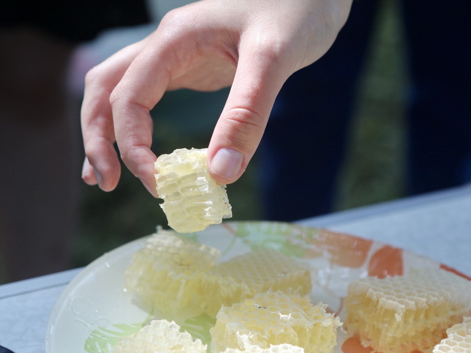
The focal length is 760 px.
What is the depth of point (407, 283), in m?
0.387
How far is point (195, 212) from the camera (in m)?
0.354
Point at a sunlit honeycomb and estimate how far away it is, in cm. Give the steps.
Position in the image: (190, 191)
Edges: (171, 153), (207, 226)
Span in pixels = √((207 − 171)² + (226 − 153)²) = 81 px
True span ≈ 3.8 cm
Depth = focal length × true span / span in pixels = 760 × 3.8 / 81 = 35.7 cm
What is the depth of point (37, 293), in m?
0.407
